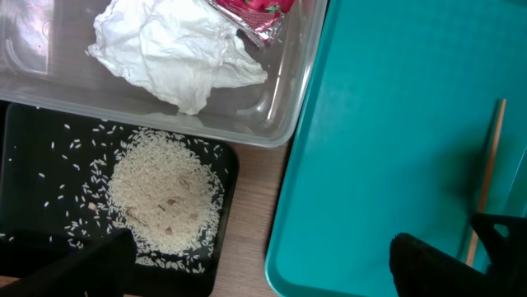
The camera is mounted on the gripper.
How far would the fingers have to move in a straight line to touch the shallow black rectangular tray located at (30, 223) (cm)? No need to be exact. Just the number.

35

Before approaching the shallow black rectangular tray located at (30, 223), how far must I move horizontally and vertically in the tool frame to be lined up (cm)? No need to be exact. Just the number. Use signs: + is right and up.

-27, -14

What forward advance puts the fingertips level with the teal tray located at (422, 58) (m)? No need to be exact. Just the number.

0.25

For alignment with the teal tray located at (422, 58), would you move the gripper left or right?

right

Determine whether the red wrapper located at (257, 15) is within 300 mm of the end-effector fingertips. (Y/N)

Y

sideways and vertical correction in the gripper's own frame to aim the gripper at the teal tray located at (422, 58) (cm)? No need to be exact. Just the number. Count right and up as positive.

18, 3

